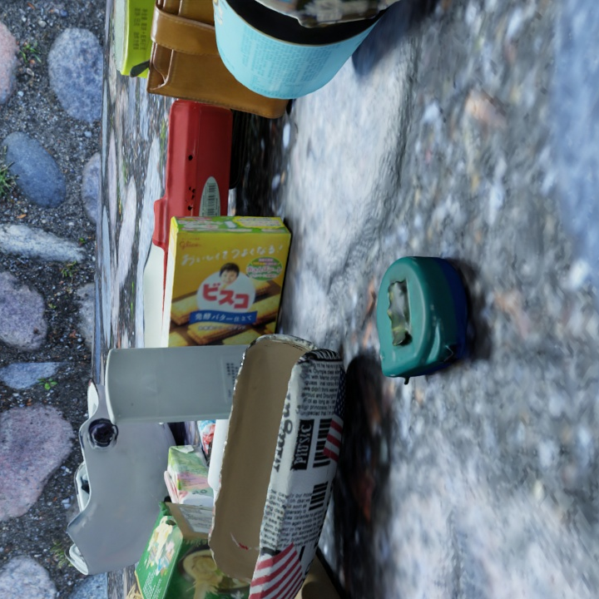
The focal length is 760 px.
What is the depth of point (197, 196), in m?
0.64
